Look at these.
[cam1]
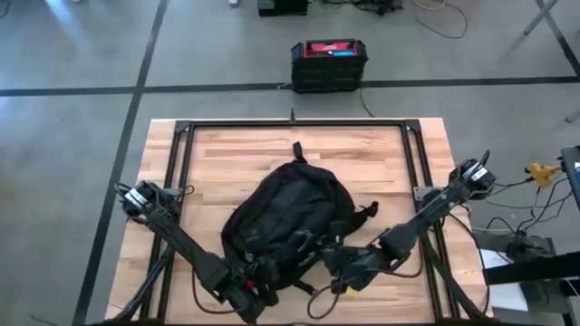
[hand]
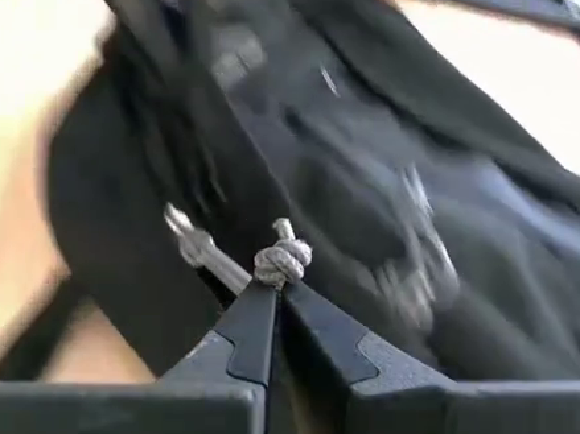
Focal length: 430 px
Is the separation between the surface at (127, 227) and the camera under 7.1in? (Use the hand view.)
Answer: No.
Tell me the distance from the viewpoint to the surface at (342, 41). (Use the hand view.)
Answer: The surface at (342, 41) sits about 14.2in away.
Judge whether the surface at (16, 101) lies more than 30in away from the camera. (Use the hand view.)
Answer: No.
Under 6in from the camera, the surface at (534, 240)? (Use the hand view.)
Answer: No.
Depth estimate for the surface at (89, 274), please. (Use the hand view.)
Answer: Depth: 9.4in.
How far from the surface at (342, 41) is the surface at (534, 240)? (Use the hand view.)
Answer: roughly 8.2in
